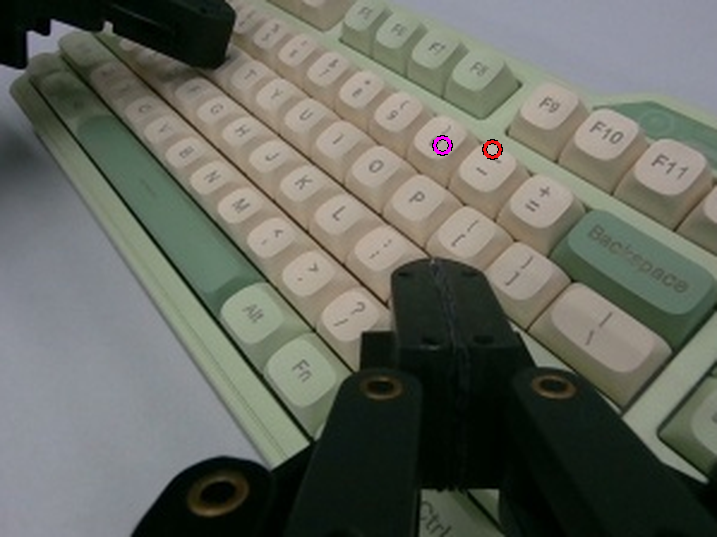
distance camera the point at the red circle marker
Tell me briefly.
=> Close to 147 mm.
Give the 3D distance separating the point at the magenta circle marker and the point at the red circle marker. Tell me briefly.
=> About 15 mm.
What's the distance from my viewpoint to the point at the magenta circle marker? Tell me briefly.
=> About 154 mm from the camera.
